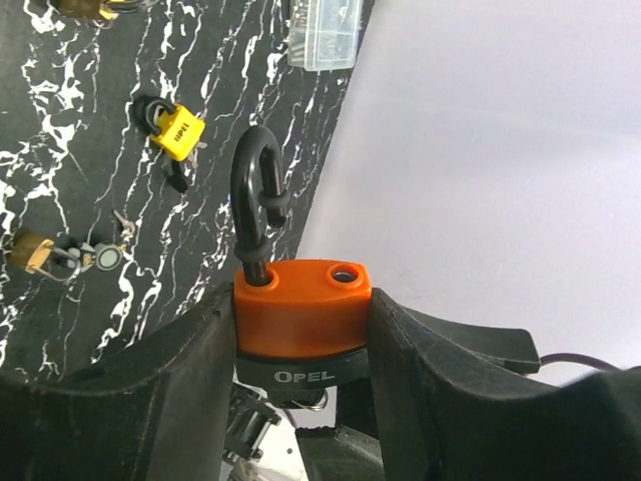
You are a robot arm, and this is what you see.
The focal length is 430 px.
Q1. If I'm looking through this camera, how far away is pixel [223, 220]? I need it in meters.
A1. 0.581

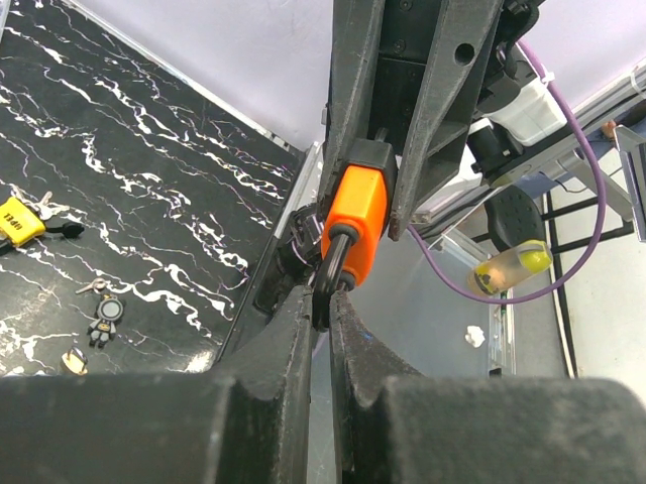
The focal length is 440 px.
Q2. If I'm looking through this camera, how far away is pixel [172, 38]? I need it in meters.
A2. 0.764

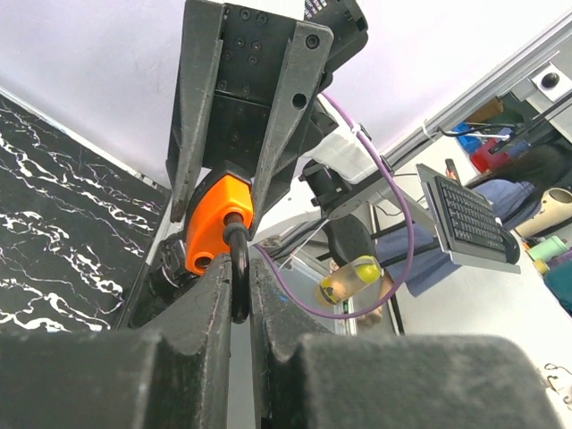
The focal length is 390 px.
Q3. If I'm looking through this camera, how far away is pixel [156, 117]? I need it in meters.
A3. 0.762

